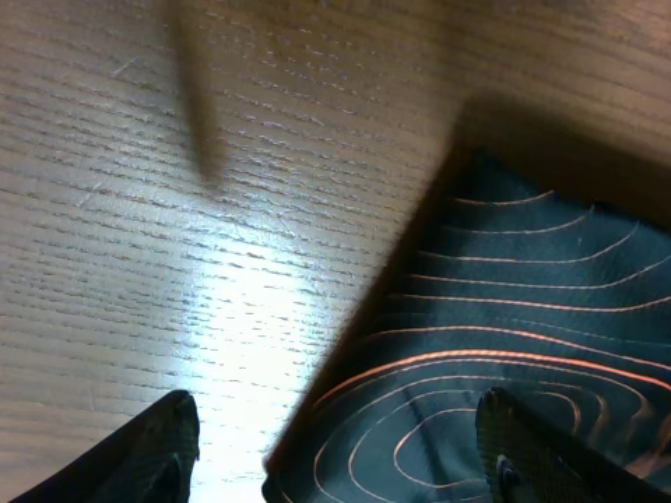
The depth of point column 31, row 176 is 118 mm.
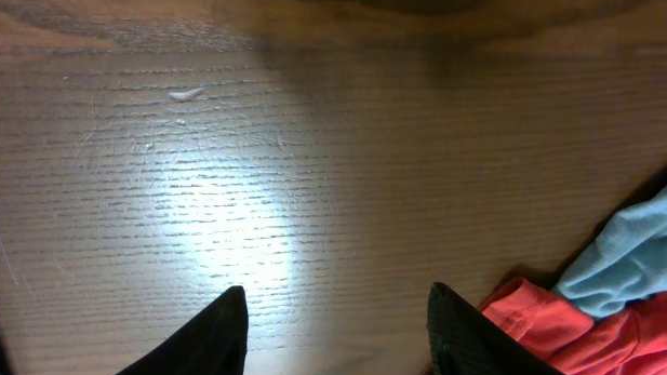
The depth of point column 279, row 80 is 139 mm.
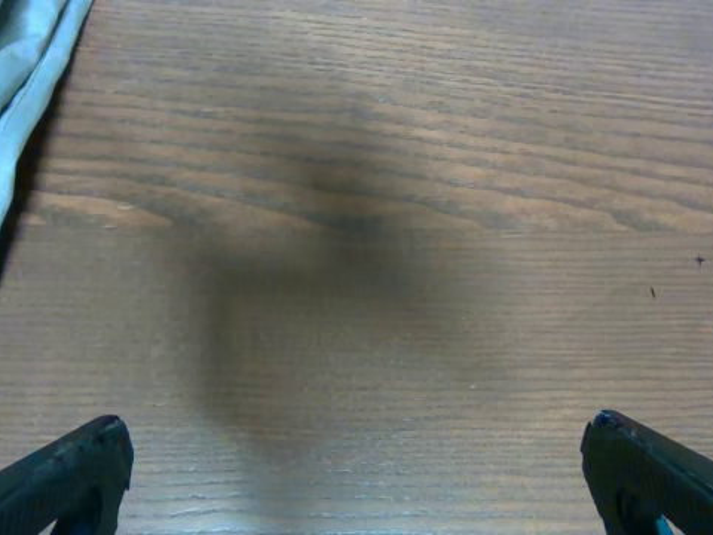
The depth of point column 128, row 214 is 241 mm.
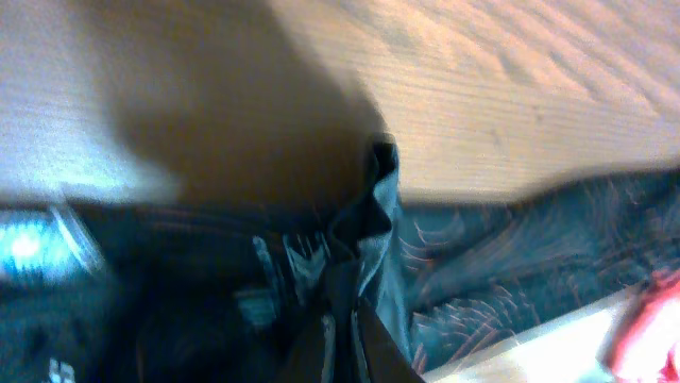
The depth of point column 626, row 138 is 299 mm.
